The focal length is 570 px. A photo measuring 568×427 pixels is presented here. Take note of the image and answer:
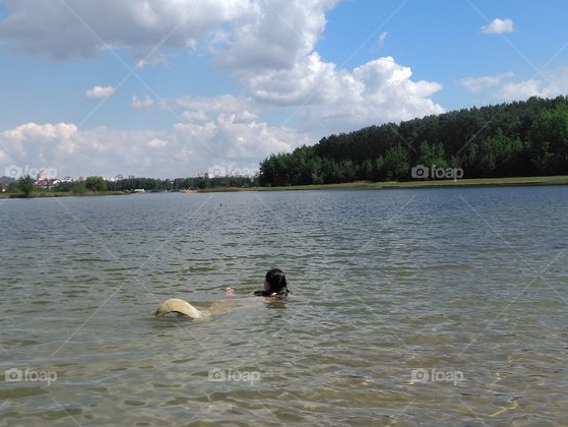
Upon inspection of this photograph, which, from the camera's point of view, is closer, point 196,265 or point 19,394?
point 19,394

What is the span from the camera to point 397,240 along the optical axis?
38.1 metres

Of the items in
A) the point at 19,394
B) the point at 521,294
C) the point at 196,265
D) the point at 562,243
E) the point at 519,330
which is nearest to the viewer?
the point at 19,394

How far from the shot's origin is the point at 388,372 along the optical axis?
1113cm

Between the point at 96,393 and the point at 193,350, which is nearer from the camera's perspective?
the point at 96,393

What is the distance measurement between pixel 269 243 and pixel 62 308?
22133 mm

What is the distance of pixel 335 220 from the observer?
203ft

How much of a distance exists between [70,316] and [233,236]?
95.6ft

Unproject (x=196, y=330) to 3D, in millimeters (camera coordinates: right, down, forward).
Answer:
(-2290, 3074, 14692)

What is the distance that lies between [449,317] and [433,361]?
13.8ft

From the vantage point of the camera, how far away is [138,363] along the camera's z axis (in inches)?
459

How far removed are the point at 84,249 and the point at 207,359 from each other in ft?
87.4

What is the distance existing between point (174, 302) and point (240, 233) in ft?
105

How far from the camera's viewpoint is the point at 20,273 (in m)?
24.8

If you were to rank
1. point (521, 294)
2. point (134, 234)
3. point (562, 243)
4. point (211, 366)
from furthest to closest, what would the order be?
1. point (134, 234)
2. point (562, 243)
3. point (521, 294)
4. point (211, 366)

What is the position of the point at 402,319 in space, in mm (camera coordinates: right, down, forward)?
(3099, 2842, 15620)

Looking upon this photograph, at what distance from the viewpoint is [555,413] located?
915 centimetres

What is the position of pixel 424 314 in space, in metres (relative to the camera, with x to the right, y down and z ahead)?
(3.78, 2.80, 16.21)

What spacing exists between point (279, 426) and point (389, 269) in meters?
17.0

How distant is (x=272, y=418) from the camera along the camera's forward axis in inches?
347

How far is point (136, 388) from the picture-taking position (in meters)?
10.0

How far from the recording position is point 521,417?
897 centimetres

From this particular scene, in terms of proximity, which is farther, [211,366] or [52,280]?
[52,280]
